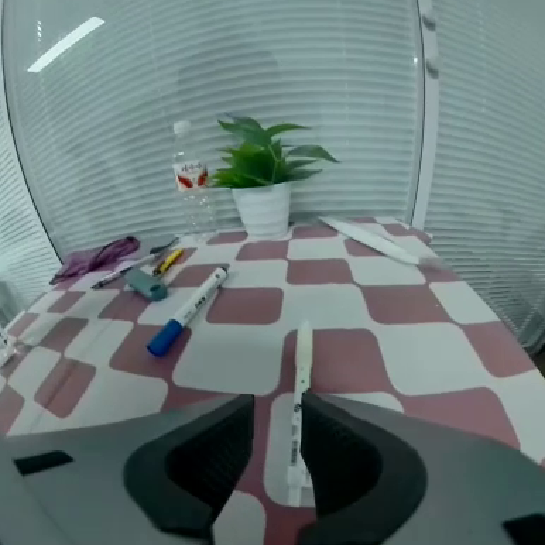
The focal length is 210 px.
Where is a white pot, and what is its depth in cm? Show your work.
Location: (261, 209)
Endpoints: (261, 186), (267, 237)
Size in the image = √((267 − 261)² + (237 − 186)²) = 51 px
Actual size ≈ 8.8 cm
Distance from the camera = focal length × actual size ÷ size in the image = 210 × 8.8 ÷ 51 = 36.2 cm
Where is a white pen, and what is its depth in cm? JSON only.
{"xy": [302, 356], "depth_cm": 16.3}
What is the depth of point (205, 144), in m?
0.398
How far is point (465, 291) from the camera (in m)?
0.212
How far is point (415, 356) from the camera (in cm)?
15.7
